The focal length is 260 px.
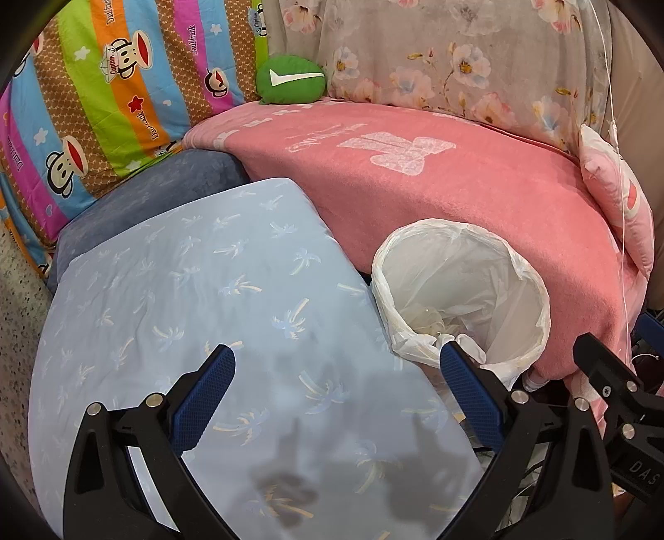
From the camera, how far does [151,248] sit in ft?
1.265

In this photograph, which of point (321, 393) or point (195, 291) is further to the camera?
point (195, 291)

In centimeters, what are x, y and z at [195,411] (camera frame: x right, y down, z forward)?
(-5.0, 4.9, 7.0)

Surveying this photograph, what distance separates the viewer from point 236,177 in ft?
2.537

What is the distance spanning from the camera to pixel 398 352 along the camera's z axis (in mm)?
236

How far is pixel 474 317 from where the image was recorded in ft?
1.399

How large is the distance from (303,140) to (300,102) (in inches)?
26.78

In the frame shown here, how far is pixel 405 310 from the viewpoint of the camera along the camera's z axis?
1.541 ft

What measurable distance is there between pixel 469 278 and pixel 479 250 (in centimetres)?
6.3

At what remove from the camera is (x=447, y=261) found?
0.401m

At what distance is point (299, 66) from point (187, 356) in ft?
4.367

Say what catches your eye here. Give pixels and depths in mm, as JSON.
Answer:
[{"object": "light blue palm-print cushion", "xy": [208, 312], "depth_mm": 288}, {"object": "bin", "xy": [461, 291], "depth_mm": 431}]

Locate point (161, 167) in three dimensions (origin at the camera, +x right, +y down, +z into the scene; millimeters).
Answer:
(-695, -412, 769)

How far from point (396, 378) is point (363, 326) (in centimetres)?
6.7

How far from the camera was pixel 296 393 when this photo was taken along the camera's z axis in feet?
0.722

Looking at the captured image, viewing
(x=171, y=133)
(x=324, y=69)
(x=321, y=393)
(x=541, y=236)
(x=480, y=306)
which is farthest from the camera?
(x=324, y=69)

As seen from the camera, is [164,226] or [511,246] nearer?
[511,246]

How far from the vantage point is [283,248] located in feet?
1.199
